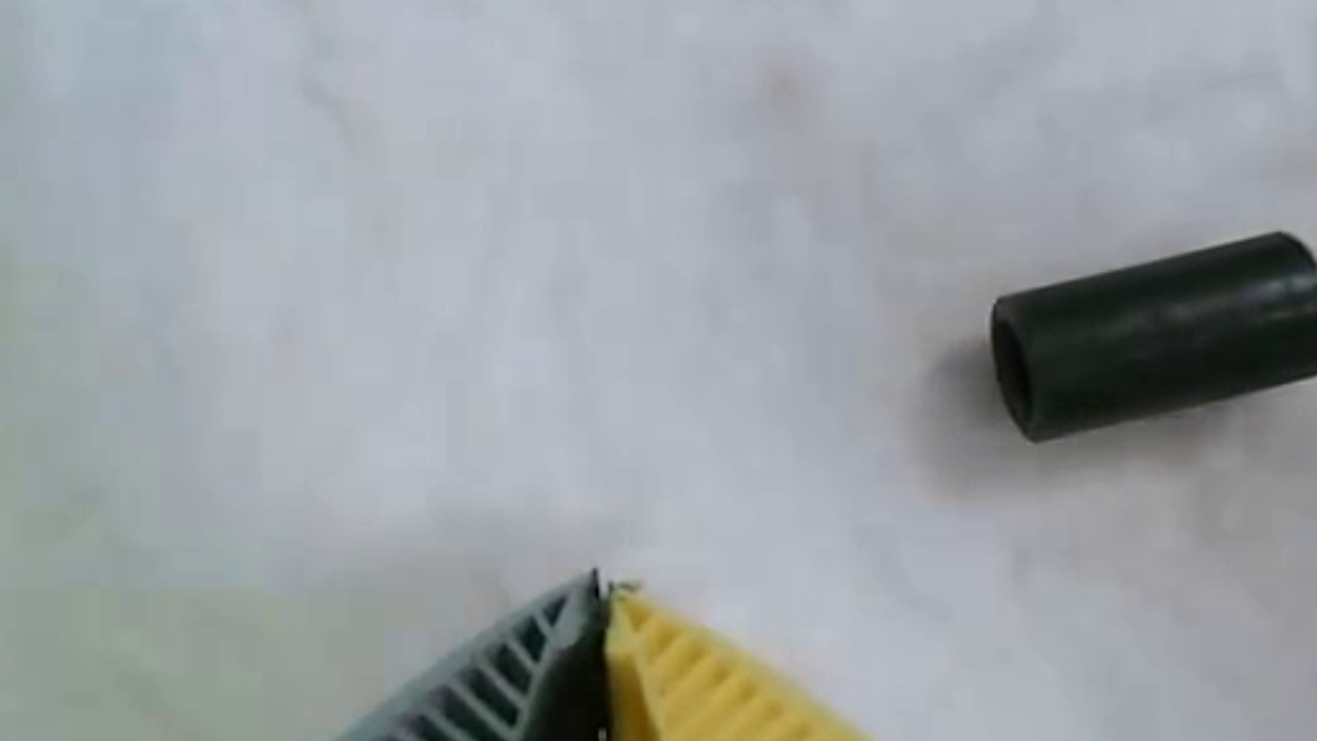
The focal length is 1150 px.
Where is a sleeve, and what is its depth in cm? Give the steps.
Position in the image: (1160, 337)
Opposite edges: (1146, 262), (1180, 408)
Size in the image = sqrt((1180 - 1146)**2 + (408 - 262)**2) = 150 px
Real size ~ 1.8 cm
Distance from the camera = focal length * real size / size in the image = 1150 * 1.8 / 150 = 13.8 cm
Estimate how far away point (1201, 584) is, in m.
0.138
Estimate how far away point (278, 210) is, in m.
0.157
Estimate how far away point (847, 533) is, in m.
0.143
